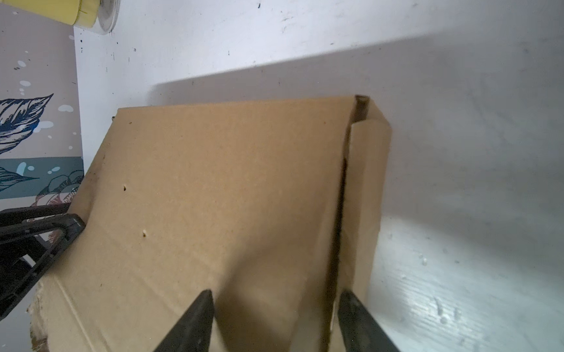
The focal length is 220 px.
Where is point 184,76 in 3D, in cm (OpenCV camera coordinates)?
(-11.1, -10.5, 24.4)

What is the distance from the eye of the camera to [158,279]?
0.120 meters

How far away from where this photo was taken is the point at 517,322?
0.106 metres

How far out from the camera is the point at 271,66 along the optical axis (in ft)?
0.567

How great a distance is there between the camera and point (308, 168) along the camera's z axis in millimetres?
94

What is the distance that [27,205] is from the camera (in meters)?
0.500

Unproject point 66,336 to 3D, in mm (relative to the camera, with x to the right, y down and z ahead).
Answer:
(-157, 109, 155)

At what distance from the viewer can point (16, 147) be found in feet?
1.562

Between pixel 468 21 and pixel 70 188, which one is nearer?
pixel 468 21

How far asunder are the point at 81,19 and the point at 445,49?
1.503ft

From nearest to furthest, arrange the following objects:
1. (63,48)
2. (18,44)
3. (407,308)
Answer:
(407,308) → (18,44) → (63,48)

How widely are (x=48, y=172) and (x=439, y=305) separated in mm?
775

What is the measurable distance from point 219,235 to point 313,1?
153 mm

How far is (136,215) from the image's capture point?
0.152m

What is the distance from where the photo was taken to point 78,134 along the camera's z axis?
0.559 m

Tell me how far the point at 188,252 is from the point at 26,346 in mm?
801

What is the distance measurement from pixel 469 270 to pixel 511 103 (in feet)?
0.253

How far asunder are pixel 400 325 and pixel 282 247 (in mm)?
104

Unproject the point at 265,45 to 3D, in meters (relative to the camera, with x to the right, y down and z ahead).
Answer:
(-0.014, -0.098, 0.175)

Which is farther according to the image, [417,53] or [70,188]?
[70,188]

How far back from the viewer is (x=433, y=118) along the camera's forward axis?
0.385 feet

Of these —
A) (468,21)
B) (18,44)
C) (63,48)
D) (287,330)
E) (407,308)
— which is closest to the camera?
(287,330)

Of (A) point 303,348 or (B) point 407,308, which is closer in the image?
(A) point 303,348
